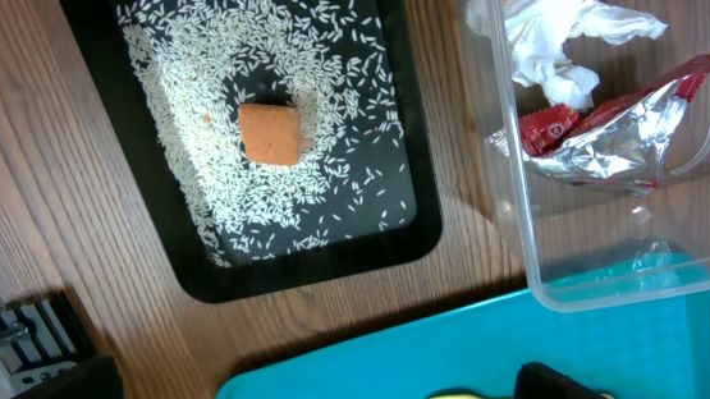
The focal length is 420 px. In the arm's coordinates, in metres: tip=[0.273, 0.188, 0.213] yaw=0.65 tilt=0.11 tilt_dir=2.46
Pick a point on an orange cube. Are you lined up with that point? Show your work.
Orange cube: at (270, 122)
Where the gripper would land: (326, 176)
Offset right in the image ≈ -0.035 m
Offset up in the image ≈ 0.039 m
Image right, in the arm's axes = (cos(yaw), sin(yaw)) = (cos(0.65), sin(0.65)) = (0.796, 0.605)
Image up, in the arm's axes = (-sin(yaw), cos(yaw)) = (-0.605, 0.796)
Move = offset right · image right + offset up · image up = -0.035 · (0.796, 0.605) + 0.039 · (-0.605, 0.796) = (-0.051, 0.010) m
New position = tip + move = (0.273, 0.188) + (-0.051, 0.010) = (0.222, 0.198) m
Length of the move = √((-0.051)² + 0.010²) = 0.052 m
Lined up (within 0.02 m)? 0.052 ≥ 0.02, so no
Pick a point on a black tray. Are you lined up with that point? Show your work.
Black tray: at (213, 283)
Where the gripper would land: (326, 176)
Offset right in the image ≈ -0.084 m
Offset up in the image ≈ -0.081 m
Image right, in the arm's axes = (cos(yaw), sin(yaw)) = (cos(0.65), sin(0.65)) = (0.796, 0.605)
Image up, in the arm's axes = (-sin(yaw), cos(yaw)) = (-0.605, 0.796)
Move = offset right · image right + offset up · image up = -0.084 · (0.796, 0.605) + (-0.081) · (-0.605, 0.796) = (-0.018, -0.115) m
New position = tip + move = (0.273, 0.188) + (-0.018, -0.115) = (0.255, 0.073) m
Length of the move = √((-0.018)² + (-0.115)²) = 0.116 m
Lined up (within 0.02 m)? 0.116 ≥ 0.02, so no
